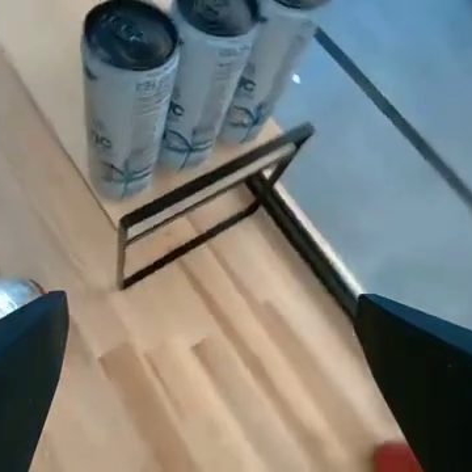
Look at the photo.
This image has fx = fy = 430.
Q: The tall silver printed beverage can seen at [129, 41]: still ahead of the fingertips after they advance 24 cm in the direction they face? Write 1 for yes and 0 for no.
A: 0
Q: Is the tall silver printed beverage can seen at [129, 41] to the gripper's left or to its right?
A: left
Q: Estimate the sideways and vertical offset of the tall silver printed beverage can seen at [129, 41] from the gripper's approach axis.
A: left 4.1 cm, up 7.4 cm
